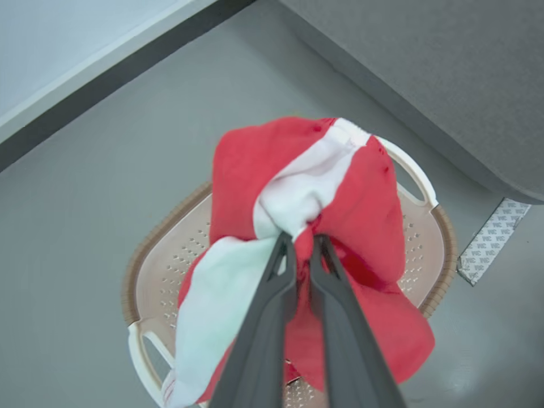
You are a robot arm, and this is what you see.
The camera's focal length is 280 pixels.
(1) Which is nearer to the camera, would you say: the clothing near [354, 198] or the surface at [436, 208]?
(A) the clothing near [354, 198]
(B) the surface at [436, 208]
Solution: A
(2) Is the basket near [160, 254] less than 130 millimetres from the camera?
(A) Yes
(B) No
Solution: B
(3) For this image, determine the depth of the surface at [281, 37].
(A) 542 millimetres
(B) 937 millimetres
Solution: A
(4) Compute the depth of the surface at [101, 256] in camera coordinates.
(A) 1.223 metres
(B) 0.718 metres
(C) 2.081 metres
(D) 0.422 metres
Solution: D
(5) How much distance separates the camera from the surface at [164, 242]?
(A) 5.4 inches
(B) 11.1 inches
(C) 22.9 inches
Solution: B
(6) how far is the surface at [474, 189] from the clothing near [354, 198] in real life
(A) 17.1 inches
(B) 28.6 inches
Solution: A
